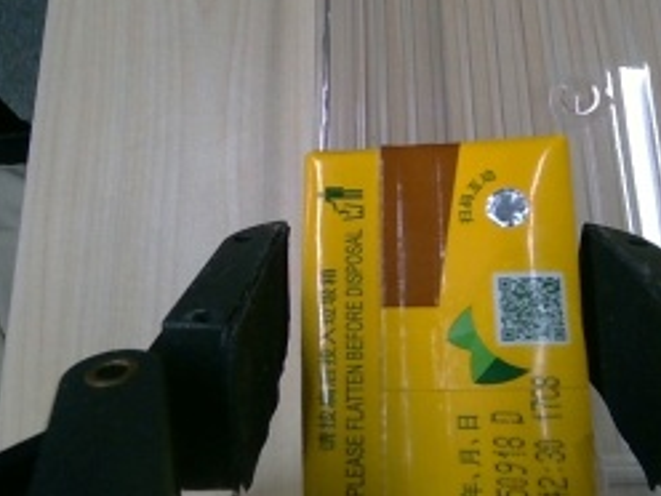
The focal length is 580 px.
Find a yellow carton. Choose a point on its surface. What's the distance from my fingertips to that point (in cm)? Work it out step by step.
Where the fingertips would meet: pixel (421, 255), depth: about 11.2 cm
Yellow carton: pixel (438, 342), depth: about 7.8 cm
Ahead = object depth - fingertip depth = 7.8 - 11.2 = -3.4 cm
Right of the fingertips: about 0.0 cm
Down from the fingertips: about 1.0 cm
Straight-line distance = sqrt(ahead^2 + right^2 + down^2) = sqrt((-3.4)^2 + 0.0^2 + 1.0^2) = 3.5 cm
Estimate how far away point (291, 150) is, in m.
0.213
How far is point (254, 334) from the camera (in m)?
0.078
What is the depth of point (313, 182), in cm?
8.7
